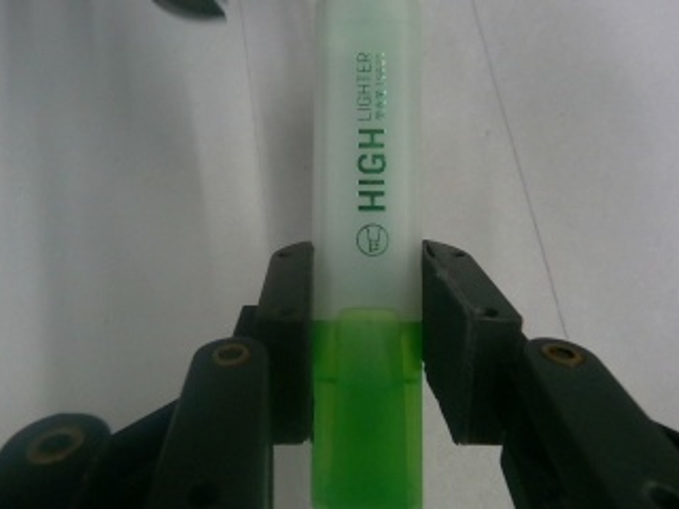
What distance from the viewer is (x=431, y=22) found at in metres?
0.18

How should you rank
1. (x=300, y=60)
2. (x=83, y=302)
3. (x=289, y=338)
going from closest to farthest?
(x=289, y=338) → (x=83, y=302) → (x=300, y=60)

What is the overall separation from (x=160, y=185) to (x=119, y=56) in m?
0.06

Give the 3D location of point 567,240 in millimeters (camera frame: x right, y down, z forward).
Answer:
(79, -5, 161)

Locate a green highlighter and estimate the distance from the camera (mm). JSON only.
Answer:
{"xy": [366, 213], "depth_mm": 85}

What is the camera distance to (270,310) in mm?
74

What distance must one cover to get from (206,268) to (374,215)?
0.09 metres

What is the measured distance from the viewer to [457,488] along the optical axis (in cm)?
14.0

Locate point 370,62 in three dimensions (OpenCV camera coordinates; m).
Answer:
(0.006, -0.037, 0.088)

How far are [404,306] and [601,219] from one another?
0.11 meters

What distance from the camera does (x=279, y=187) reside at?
16.1 cm

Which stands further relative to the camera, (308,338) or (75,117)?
(75,117)

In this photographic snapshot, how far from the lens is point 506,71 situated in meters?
0.18

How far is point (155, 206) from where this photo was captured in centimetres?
15.7

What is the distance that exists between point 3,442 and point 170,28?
0.505 ft

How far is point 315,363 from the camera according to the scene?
3.19 inches

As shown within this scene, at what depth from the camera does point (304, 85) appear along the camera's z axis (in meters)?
0.17

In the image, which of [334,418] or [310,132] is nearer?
[334,418]
